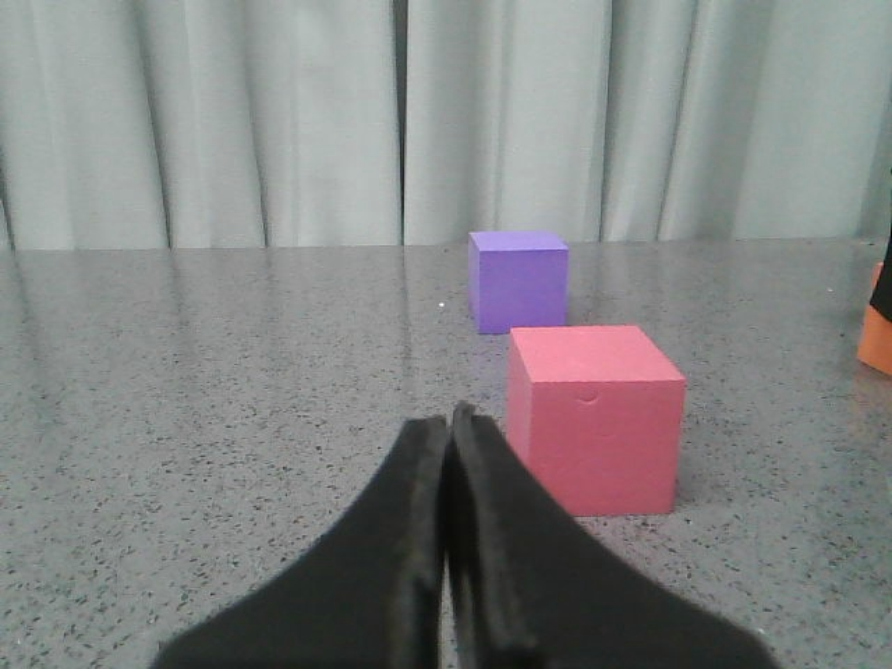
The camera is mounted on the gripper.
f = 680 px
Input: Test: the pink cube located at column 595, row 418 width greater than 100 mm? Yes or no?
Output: No.
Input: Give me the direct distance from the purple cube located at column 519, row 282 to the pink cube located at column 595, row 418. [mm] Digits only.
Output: 211
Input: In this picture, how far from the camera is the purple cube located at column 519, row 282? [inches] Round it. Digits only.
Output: 18
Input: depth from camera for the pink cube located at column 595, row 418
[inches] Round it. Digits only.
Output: 10
